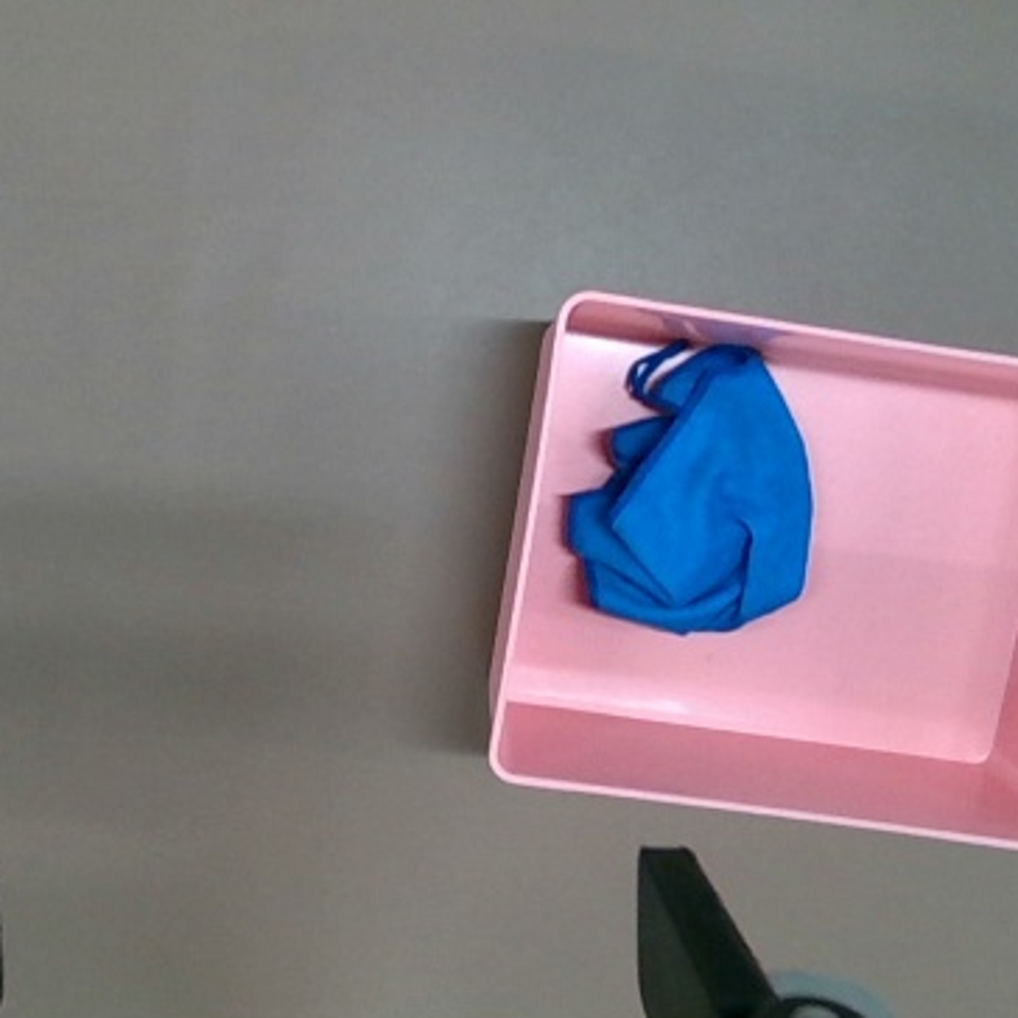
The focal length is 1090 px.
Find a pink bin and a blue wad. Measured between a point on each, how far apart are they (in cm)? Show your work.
Pink bin: pixel (832, 767), depth: about 61.0 cm
Blue wad: pixel (697, 504), depth: about 58.0 cm
Offset in the image plane: about 17.2 cm
Depth offset = 61.0 - 58.0 = 3.0 cm
Total distance = sqrt(offset in the image plane^2 + depth offset^2) = sqrt(17.2^2 + 3.0^2) = 17.5 cm
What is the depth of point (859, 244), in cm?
60.8
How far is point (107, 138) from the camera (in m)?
0.599
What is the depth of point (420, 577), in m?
0.627
